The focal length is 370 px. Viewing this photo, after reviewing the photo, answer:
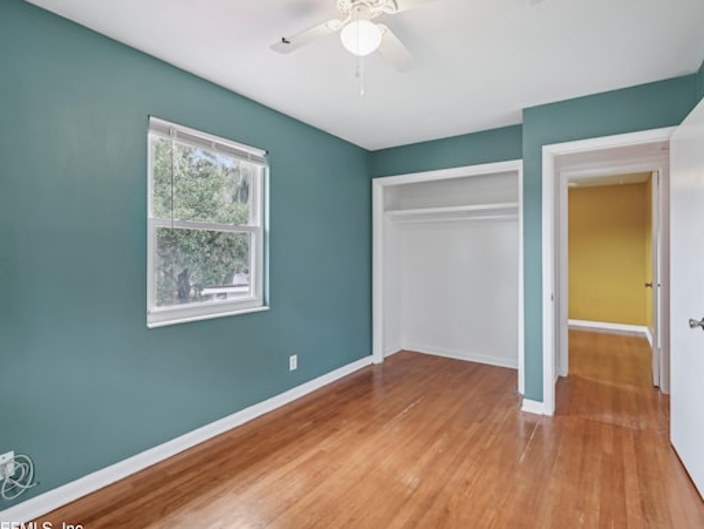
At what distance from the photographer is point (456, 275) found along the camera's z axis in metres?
4.66

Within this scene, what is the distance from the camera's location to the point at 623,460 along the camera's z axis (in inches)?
90.8

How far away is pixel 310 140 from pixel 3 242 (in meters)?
2.44

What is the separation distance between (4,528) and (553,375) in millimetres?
3574

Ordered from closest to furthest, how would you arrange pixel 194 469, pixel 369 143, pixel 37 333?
pixel 37 333
pixel 194 469
pixel 369 143

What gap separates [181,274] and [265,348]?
3.10 feet

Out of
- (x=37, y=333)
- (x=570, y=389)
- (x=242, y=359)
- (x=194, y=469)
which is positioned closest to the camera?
(x=37, y=333)

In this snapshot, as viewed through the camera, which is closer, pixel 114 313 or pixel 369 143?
pixel 114 313

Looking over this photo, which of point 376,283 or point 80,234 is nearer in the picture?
point 80,234

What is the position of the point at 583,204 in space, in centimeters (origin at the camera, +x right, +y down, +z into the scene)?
(406, -106, 630)

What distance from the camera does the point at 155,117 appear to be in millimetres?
2478

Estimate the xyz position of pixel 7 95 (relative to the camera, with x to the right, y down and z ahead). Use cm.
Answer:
(-167, -82, 192)

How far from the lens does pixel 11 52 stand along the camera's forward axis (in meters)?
1.92

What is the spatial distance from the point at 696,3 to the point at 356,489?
310 cm

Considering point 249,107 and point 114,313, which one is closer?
point 114,313

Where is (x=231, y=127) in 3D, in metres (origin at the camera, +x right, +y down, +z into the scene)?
(-0.92, -1.06, 2.93)

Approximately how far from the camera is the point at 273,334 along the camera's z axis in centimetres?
328

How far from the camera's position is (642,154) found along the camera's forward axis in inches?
133

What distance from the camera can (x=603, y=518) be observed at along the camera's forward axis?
181cm

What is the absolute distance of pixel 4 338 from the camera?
1.90 m

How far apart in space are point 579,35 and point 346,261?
2.79 meters

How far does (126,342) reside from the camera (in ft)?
7.68

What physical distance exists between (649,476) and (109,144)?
3741mm
